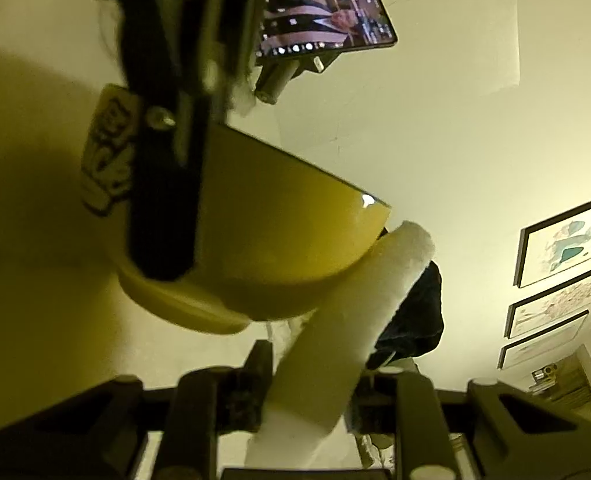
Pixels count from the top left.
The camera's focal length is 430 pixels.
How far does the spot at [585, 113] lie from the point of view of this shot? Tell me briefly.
The spot at [585, 113] has a depth from the camera of 1.215 meters.
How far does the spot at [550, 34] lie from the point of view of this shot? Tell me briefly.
The spot at [550, 34] has a depth from the camera of 0.962 meters.
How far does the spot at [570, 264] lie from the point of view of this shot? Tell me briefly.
The spot at [570, 264] has a depth from the camera of 2.106 meters.
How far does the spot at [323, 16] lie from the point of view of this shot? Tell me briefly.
The spot at [323, 16] has a depth from the camera of 0.395 meters.
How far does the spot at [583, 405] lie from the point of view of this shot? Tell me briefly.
The spot at [583, 405] has a depth from the camera of 4.484 meters.
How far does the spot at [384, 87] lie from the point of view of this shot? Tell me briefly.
The spot at [384, 87] has a depth from the camera of 1.067 meters.
